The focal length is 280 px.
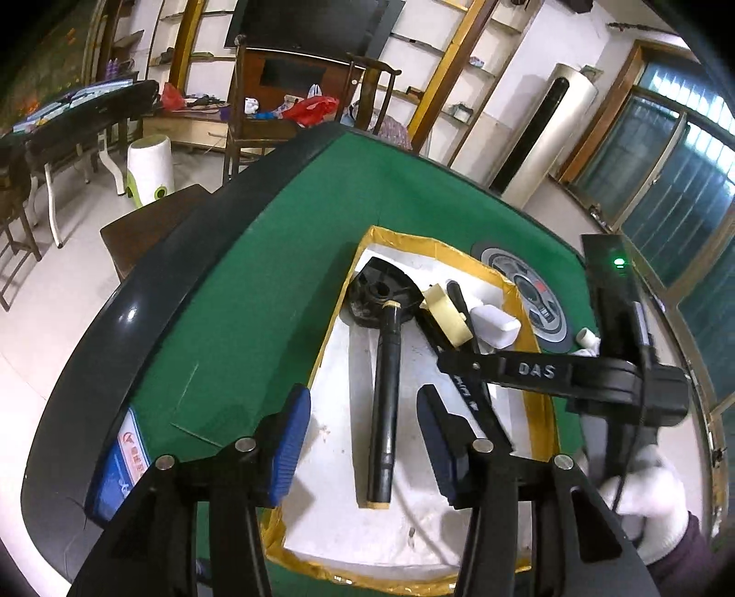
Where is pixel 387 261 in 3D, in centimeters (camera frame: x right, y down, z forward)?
(2.6, -5.7, 28.3)

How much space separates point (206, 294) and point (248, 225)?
9.9 centimetres

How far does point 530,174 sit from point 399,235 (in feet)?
6.576

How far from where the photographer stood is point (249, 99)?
1614 mm

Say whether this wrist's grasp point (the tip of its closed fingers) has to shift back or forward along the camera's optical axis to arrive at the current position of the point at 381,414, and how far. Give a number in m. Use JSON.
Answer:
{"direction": "forward", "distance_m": 0.036}

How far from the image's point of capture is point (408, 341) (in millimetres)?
234

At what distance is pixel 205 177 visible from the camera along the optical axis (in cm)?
149.4

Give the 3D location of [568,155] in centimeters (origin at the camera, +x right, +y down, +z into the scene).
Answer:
(157.8, -123.9, 147.0)

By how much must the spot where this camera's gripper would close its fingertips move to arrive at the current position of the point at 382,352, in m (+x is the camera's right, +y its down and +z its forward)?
(0.014, -0.010, 0.060)

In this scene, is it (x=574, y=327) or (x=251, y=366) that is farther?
(x=574, y=327)

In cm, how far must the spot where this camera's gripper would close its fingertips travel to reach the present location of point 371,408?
6.5

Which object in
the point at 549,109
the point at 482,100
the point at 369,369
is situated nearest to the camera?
the point at 369,369

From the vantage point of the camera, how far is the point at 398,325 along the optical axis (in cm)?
20.3

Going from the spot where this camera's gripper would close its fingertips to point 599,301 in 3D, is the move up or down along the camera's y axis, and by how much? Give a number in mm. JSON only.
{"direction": "up", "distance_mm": 43}

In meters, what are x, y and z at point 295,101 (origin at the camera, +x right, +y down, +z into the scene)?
(-0.534, -1.712, 1.711)

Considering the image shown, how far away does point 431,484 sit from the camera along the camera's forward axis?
0.165 metres

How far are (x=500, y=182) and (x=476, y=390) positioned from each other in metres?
2.071

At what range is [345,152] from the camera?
1.603ft

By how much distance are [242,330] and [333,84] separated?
2.283 metres

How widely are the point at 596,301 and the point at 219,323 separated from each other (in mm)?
240

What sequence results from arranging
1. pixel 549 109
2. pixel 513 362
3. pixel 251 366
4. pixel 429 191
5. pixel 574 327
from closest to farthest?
1. pixel 513 362
2. pixel 251 366
3. pixel 574 327
4. pixel 429 191
5. pixel 549 109

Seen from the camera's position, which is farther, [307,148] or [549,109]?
[549,109]

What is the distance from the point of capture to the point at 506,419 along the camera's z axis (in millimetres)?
206

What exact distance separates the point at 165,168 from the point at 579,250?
250.3 centimetres

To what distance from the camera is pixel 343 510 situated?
0.138 meters

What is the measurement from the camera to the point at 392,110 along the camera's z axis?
5.841ft
